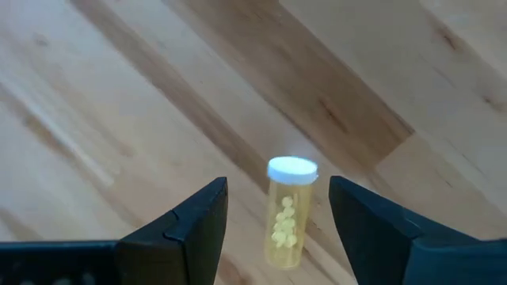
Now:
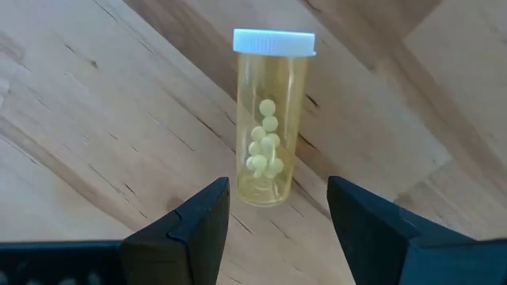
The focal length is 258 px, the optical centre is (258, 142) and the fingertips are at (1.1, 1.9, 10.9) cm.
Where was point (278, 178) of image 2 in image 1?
[294, 248]
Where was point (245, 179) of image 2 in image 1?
[271, 247]
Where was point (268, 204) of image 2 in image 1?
[288, 268]
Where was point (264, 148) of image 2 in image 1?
[284, 227]
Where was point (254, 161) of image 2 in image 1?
[277, 235]
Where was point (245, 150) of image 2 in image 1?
[274, 230]
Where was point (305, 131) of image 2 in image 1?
[313, 218]
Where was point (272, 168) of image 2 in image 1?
[289, 240]
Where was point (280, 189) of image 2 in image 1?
[295, 256]
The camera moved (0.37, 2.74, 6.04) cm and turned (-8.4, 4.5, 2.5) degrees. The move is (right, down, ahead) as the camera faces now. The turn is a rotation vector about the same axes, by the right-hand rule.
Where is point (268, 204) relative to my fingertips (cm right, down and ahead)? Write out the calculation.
Same point in image 1: (288, 268)
Lens distortion: small
With the camera's turn undone = (288, 268) rotated by (8.4, -4.5, -2.5) degrees = (271, 222)
Parallax in y = 222 − 204 = 18 px
Pixels from centre = 222 − 142 = 80 px
Depth = (focal length × move down − pixels from centre × move ahead) / parallax = (258 × 2.74 − 80 × 6.04) / 18 = (706.92 − 483.2) / 18 = 223.72 / 18 = 12.4 cm
Right of the camera = (x − centre x) × depth / focal length = (268 − 258) × 12.4 / 258 = 0.5 cm
Down from the camera = (y − centre y) × depth / focal length = (204 − 142) × 12.4 / 258 = 3.0 cm
From the fingertips = (right, down, depth) − fingertips = (0.5, 3.0, 12.4) − (1.1, 1.9, 10.9) = (-0.6, 1.1, 1.5) cm
Between the fingers? maybe
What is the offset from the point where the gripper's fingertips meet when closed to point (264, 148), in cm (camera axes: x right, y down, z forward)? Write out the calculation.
Same point in image 1: (284, 227)
Lens distortion: small
With the camera's turn undone = (284, 227) rotated by (8.4, -4.5, -2.5) degrees = (266, 186)
Parallax in y = 186 − 148 = 38 px
Pixels from centre = 186 − 142 = 44 px
Depth = (focal length × move down − pixels from centre × move ahead) / parallax = (258 × 2.74 − 44 × 6.04) / 38 = (706.92 − 265.76) / 38 = 441.16 / 38 = 11.6 cm
Right of the camera = (x − centre x) × depth / focal length = (264 − 258) × 11.6 / 258 = 0.3 cm
Down from the camera = (y − centre y) × depth / focal length = (148 − 142) × 11.6 / 258 = 0.3 cm
From the fingertips = (right, down, depth) − fingertips = (0.3, 0.3, 11.6) − (1.1, 1.9, 10.9) = (-0.8, -1.6, 0.7) cm
Between the fingers? maybe
